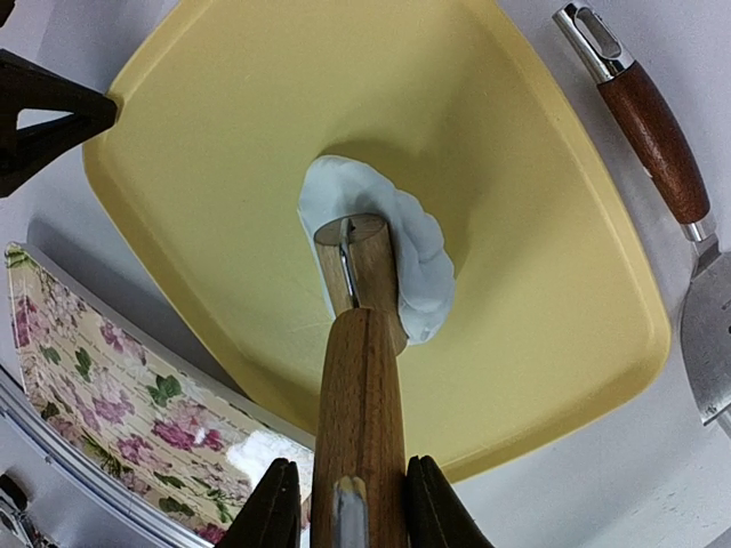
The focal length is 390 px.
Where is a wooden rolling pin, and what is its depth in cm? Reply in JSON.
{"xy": [359, 427], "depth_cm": 8.8}
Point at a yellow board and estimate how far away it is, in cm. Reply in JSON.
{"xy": [430, 91], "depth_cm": 15.1}
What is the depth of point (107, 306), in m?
0.222
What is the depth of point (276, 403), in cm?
22.8
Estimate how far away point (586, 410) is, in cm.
19.0
